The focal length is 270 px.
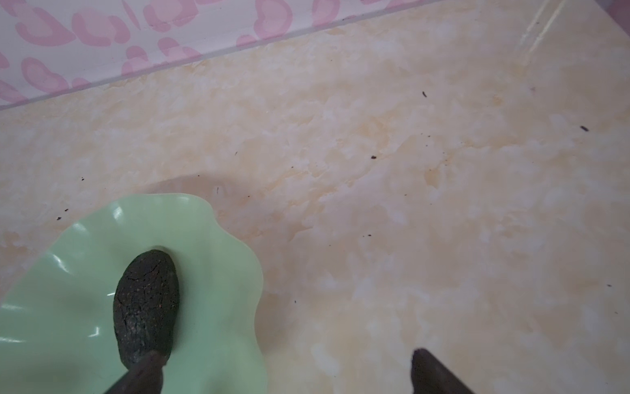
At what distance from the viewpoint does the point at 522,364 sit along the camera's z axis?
212mm

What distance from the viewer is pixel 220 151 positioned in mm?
317

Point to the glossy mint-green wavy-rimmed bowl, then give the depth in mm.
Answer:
[36,303], 200 mm

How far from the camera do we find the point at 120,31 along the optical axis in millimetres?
374

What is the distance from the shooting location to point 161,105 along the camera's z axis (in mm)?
360

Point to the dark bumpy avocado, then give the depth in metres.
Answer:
(146, 295), 0.200 metres

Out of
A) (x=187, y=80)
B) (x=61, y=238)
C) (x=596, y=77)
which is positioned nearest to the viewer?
(x=61, y=238)

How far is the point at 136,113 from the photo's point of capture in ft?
1.175

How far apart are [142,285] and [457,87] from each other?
367 mm

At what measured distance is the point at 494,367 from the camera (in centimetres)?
21.1

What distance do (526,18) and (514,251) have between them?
280mm

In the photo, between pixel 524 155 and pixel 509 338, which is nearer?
pixel 509 338

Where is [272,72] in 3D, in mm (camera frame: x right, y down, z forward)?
(-59, -155, 368)

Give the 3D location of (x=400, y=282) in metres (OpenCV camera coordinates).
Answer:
(0.071, 0.069, 0.241)

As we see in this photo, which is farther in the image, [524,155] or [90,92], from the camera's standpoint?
[90,92]

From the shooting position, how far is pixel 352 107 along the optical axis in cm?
32.9

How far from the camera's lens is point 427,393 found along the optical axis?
0.267ft

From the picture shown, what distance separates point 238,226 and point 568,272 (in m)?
0.281

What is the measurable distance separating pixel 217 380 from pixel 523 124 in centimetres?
36.1
